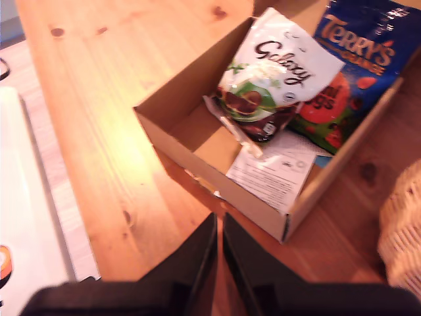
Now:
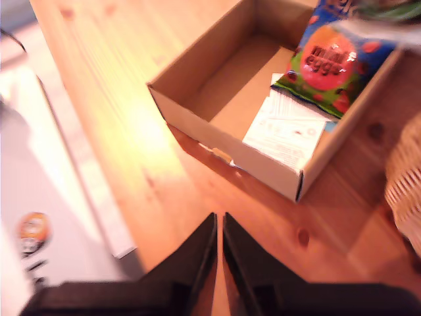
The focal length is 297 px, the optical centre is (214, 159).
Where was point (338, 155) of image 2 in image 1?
[329, 194]
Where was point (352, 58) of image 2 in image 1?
[346, 94]
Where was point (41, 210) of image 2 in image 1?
[5, 243]
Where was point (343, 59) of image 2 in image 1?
[337, 94]
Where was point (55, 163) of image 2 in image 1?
[26, 190]
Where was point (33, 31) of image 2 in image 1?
[21, 48]
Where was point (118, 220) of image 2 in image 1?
[88, 257]
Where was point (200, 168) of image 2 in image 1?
[181, 202]
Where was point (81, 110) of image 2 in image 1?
[61, 133]
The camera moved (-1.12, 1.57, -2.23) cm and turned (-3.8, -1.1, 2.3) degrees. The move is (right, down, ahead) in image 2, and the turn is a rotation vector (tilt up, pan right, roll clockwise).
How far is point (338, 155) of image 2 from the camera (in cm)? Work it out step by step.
Match in image 1: (329, 194)
Lens distortion: small
With the camera's turn undone = (329, 194) rotated by (3.8, 1.1, -2.3) degrees = (336, 170)
Shift in y = 170 − 155 = 15 px
Pixels from centre = 170 − 159 = 11 px
Depth = (focal length × move down − pixels from centre × move ahead) ÷ shift = (297 × 1.57 − 11 × (-2.23)) ÷ 15 = (466.29 − (-24.53)) ÷ 15 = 490.82 ÷ 15 = 32.7 cm
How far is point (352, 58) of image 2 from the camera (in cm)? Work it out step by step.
Match in image 1: (346, 94)
Lens distortion: small
With the camera's turn undone = (346, 94) rotated by (3.8, 1.1, -2.3) degrees = (352, 67)
Shift in y = 67 − 58 = 9 px, too small to triangulate
Estimated depth ≈ 32.4 cm
